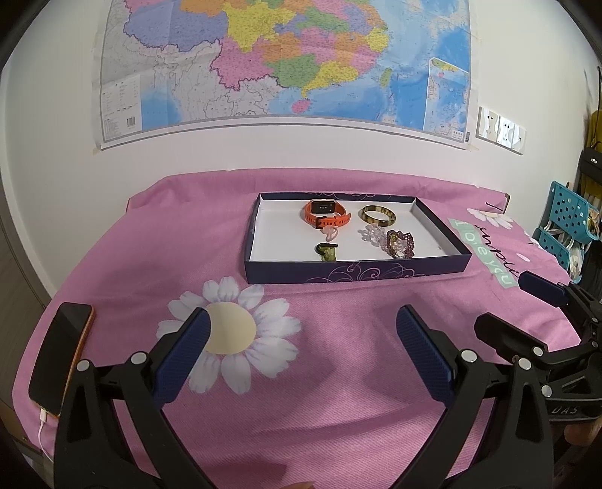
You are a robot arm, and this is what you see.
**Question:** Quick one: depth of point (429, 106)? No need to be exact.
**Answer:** Approximately 0.40 metres

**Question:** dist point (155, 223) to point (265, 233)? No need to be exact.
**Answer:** Approximately 0.21 metres

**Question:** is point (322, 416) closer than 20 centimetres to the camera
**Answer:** Yes

